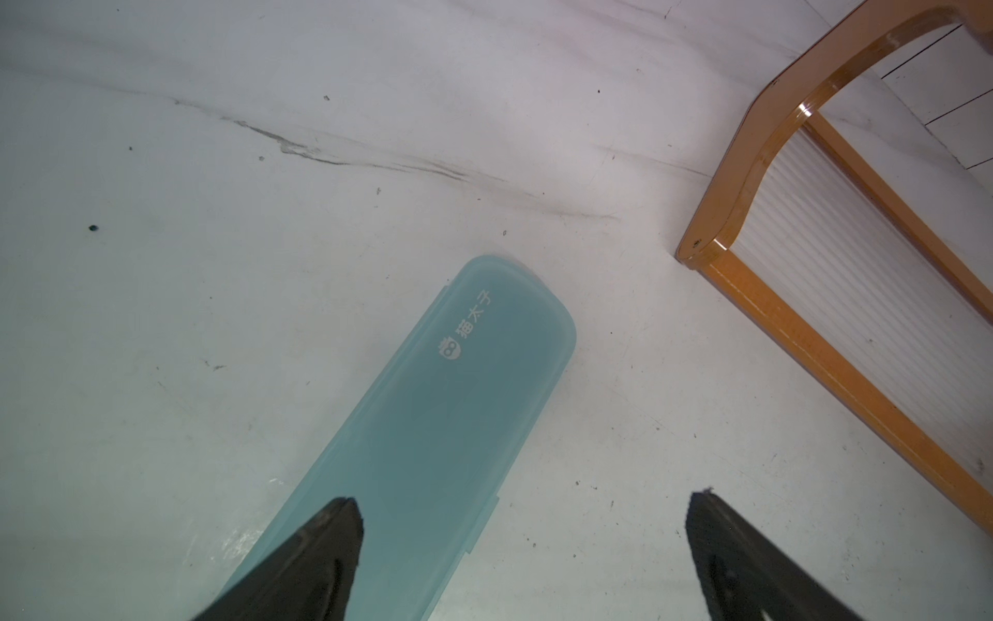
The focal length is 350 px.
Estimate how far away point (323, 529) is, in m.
0.08
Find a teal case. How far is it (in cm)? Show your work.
Position in the image: (419, 456)
Opposite edges: (353, 411), (491, 511)
Apparent size = sqrt((491 - 353)^2 + (511 - 411)^2) = 170 px
True size ≈ 7.5 cm
Depth = focal length * true size / apparent size = 350 * 7.5 / 170 = 15.4 cm
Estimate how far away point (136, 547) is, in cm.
13.3
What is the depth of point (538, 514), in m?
0.18
